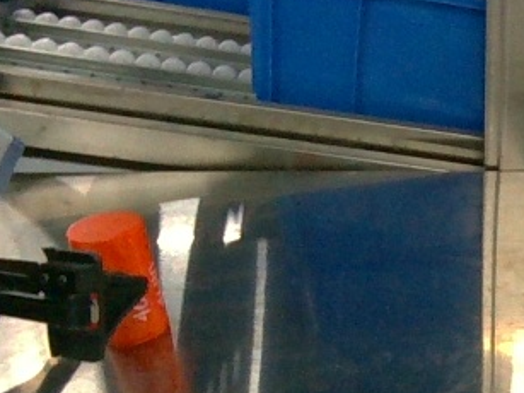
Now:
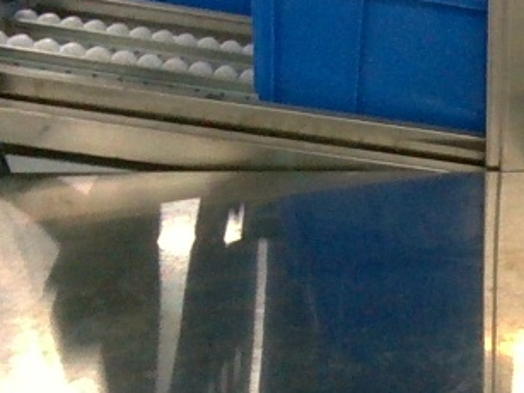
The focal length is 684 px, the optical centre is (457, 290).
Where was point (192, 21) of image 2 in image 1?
[190, 20]
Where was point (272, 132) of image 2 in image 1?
[270, 132]
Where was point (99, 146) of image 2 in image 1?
[97, 145]
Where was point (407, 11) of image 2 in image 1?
[405, 10]
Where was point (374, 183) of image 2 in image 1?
[373, 183]
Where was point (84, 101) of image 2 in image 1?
[82, 101]
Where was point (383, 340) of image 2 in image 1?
[381, 341]
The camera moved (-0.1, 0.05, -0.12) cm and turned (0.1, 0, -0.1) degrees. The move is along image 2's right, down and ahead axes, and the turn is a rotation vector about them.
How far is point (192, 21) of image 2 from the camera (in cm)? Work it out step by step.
Match in image 1: (190, 20)
Lens distortion: small
Without the rotation = (190, 20) rotated by (-0.1, 0, 0.1) degrees = (191, 21)
Disparity in x = 191 - 192 = -1 px, too small to triangulate
Estimated depth: about 114.3 cm
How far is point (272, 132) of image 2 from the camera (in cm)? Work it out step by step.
Match in image 1: (270, 132)
Lens distortion: small
Without the rotation = (270, 132) rotated by (-0.1, 0, 0.1) degrees = (270, 133)
Disparity in x = 270 - 272 = -2 px, too small to triangulate
Estimated depth: about 78.9 cm
